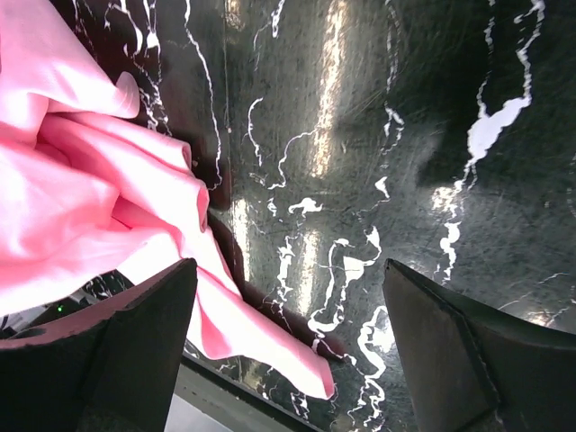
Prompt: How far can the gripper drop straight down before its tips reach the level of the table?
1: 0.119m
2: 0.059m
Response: 2

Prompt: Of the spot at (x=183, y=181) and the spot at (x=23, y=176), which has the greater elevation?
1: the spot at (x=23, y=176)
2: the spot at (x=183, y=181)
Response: 1

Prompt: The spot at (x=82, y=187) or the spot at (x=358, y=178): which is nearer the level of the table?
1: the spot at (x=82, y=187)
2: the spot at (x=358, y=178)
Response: 2

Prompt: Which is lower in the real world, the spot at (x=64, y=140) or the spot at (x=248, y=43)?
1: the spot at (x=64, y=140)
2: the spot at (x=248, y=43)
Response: 2

